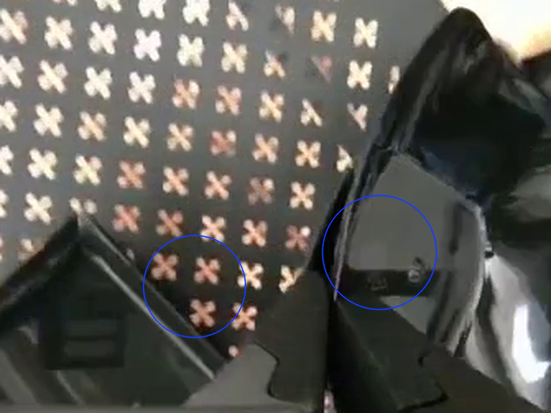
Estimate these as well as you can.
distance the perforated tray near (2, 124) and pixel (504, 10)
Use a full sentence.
A straight line from the perforated tray near (2, 124) to pixel (504, 10) would be 27.6 cm long.
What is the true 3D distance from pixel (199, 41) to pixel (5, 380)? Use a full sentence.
Measured in 3D, the distance from pixel (199, 41) to pixel (5, 380) is 9.8 cm.
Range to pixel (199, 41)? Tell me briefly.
Looking through the camera, pixel (199, 41) is about 13.9 cm away.
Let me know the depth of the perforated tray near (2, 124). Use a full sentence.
Looking through the camera, the perforated tray near (2, 124) is about 13.6 cm away.
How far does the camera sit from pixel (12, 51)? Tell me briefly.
In camera coordinates, pixel (12, 51) has a depth of 13.6 cm.
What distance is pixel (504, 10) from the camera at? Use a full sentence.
In this image, the depth of pixel (504, 10) is roughly 30.2 cm.
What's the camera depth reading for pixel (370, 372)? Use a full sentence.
As far as I can tell, pixel (370, 372) is 7.2 cm from the camera.
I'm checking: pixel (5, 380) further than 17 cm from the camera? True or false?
false
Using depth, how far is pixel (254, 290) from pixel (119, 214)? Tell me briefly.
From pixel (254, 290) to pixel (119, 214) it is 4.0 cm.
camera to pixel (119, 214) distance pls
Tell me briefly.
Pixel (119, 214) appears at a camera distance of 13.9 cm.
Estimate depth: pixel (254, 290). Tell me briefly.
The distance between the lens and pixel (254, 290) is 14.2 cm.
